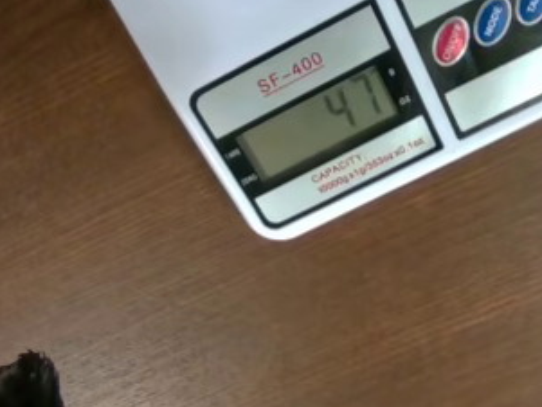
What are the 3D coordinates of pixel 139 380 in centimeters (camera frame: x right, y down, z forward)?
(-5.4, 7.5, 25.6)

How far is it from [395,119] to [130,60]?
3.84 inches

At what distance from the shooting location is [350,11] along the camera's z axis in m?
0.18

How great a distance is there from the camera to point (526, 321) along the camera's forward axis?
0.23m

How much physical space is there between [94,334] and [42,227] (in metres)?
0.05

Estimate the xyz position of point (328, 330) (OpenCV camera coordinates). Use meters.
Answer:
(0.024, 0.051, 0.238)

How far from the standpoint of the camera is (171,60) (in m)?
0.19

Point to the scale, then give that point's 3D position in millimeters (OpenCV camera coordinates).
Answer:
(361, 63), at (29, -45, 186)

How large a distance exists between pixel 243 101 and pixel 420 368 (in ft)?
0.43

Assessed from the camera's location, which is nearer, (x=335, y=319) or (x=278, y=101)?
(x=278, y=101)

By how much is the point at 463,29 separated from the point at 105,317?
0.18 m

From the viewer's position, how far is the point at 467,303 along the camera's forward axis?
22.6 cm

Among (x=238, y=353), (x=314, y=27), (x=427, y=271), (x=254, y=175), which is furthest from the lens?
(x=238, y=353)

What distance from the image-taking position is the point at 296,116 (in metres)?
0.20

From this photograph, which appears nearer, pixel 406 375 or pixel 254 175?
pixel 254 175

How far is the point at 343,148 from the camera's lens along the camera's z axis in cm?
19.7

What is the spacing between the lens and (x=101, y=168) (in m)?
0.23

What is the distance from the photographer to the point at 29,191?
23.7cm
